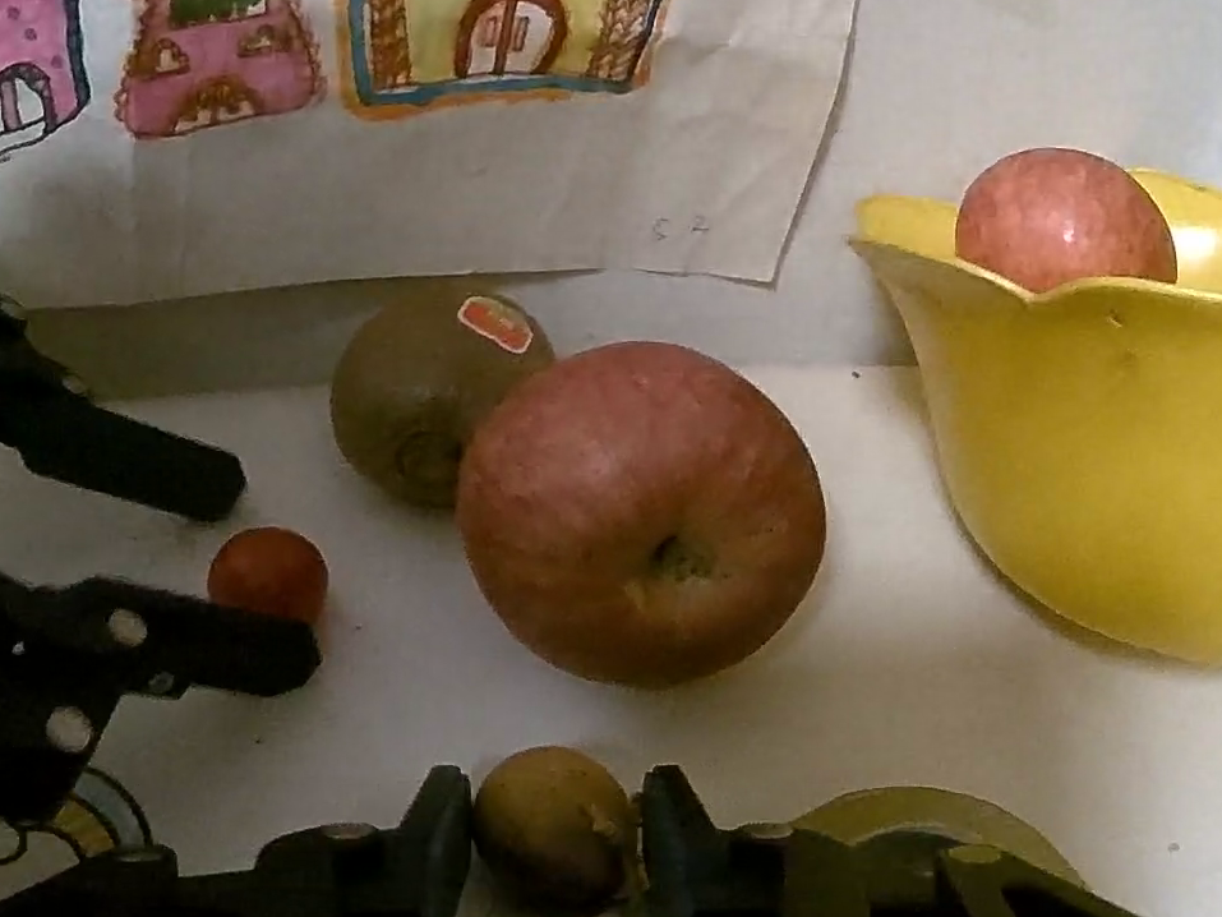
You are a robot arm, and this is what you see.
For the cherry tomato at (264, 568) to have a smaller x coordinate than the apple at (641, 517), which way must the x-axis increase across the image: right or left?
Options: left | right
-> right
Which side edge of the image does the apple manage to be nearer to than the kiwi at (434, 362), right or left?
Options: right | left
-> right
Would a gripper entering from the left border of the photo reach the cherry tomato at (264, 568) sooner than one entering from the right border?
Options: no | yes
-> yes
